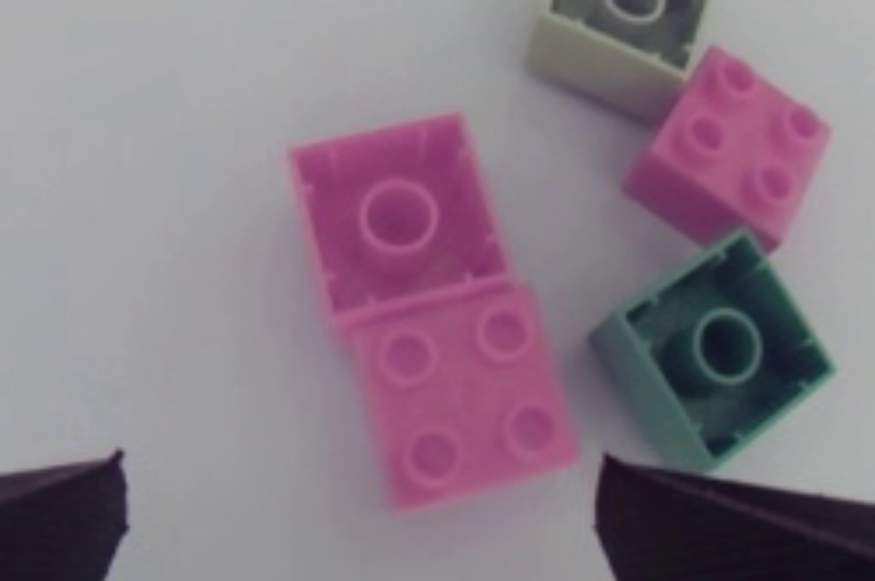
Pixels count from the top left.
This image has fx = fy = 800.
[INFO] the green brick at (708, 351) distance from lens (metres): 0.135
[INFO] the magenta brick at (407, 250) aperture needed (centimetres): 3.1
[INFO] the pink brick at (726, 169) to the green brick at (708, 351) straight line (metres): 0.035
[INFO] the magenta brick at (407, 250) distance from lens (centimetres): 12.9
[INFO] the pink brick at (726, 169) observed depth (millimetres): 139
